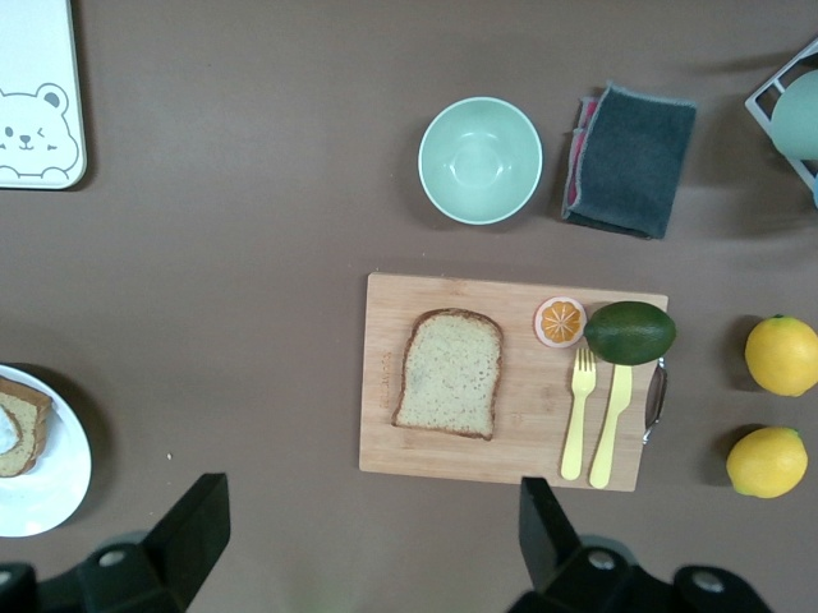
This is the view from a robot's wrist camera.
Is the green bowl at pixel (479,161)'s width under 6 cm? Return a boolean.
False
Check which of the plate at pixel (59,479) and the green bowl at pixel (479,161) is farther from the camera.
plate
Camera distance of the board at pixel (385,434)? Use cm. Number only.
57.9
